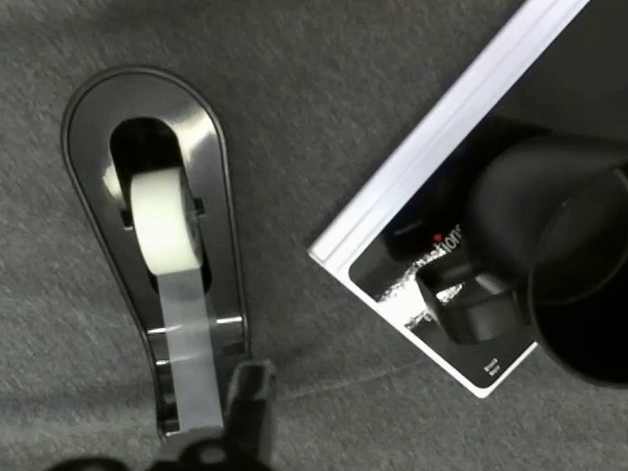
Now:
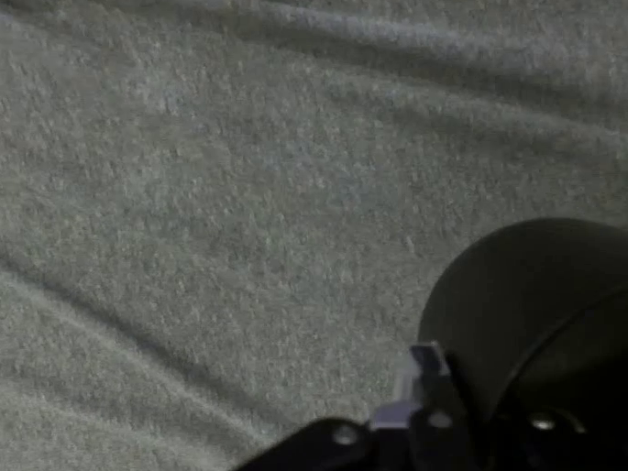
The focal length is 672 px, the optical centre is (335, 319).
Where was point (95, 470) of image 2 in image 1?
out of view
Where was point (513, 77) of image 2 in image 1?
out of view
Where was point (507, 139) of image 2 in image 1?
out of view
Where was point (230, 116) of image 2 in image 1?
out of view
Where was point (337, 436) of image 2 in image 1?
on the gripper
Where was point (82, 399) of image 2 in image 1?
out of view
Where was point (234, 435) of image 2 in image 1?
out of view
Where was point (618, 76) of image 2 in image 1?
out of view
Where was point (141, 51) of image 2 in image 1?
out of view
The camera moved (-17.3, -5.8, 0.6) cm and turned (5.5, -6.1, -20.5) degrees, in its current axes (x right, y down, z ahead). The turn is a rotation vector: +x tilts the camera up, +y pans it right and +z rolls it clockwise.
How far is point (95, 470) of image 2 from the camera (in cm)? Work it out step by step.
Same point in image 1: out of view, so can't triangulate
Depth ≈ 39.2 cm
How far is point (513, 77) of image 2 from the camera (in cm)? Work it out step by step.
Same point in image 1: out of view, so can't triangulate
Depth ≈ 30.9 cm
